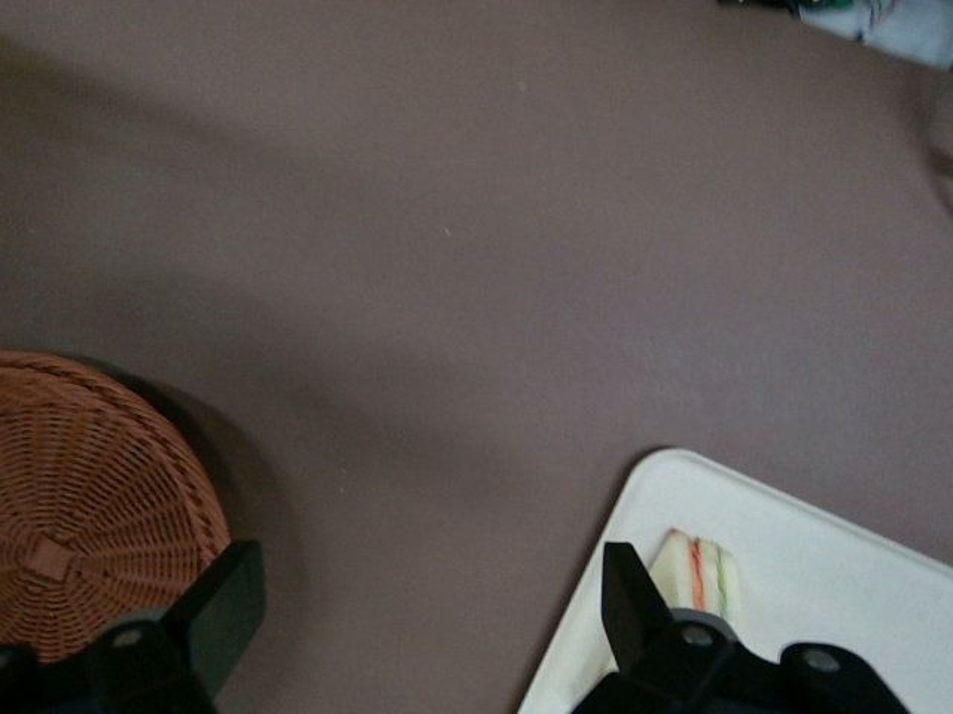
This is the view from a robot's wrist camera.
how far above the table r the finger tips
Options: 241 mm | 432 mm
241 mm
